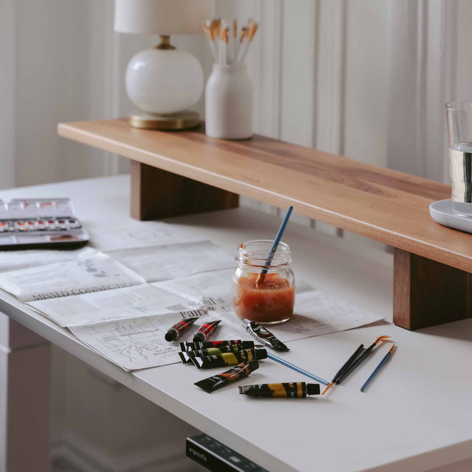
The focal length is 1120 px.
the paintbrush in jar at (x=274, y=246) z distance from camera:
4 feet
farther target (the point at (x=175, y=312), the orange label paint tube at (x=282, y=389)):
The point at (x=175, y=312)
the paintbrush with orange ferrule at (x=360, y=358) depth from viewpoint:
4 feet
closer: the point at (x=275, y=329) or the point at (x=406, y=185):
The point at (x=275, y=329)
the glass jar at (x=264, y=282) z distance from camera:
4 feet
